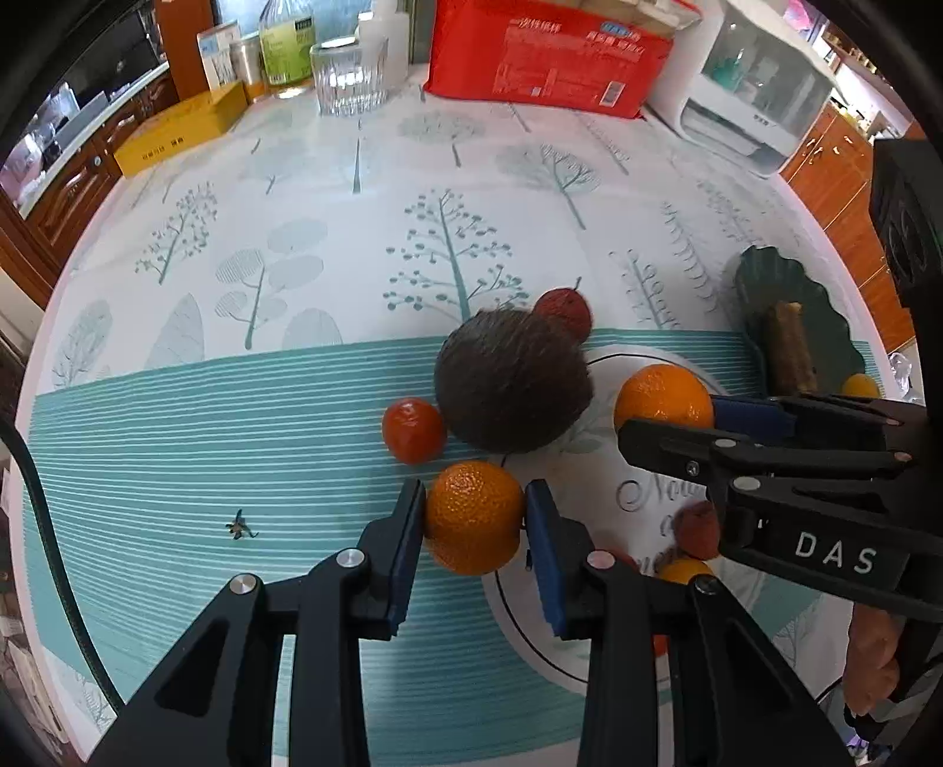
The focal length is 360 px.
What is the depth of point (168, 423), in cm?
15.7
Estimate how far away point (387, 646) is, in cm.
13.5
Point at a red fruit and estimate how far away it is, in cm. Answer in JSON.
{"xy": [414, 427], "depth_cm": 14.9}
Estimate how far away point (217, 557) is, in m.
0.14
